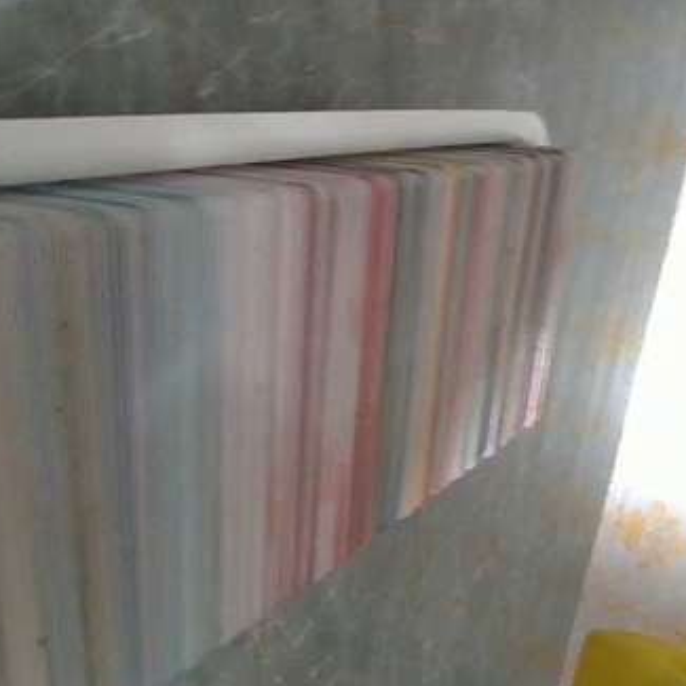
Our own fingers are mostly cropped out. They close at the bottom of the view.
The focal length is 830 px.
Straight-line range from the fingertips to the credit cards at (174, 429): four centimetres.
